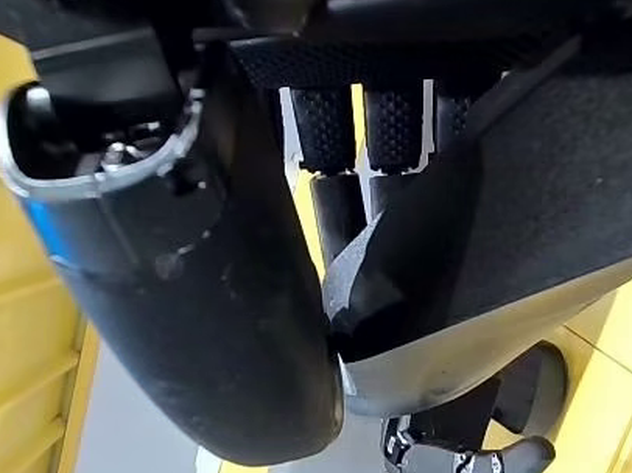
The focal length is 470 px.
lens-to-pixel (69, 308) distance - 921 millimetres.
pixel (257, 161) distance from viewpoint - 78 millimetres.
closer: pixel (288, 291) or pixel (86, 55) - Pixel (86, 55).
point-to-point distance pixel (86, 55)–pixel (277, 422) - 75 millimetres.
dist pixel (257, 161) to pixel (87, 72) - 26 millimetres.
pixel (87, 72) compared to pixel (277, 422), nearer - Pixel (87, 72).
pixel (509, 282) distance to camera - 78 millimetres.
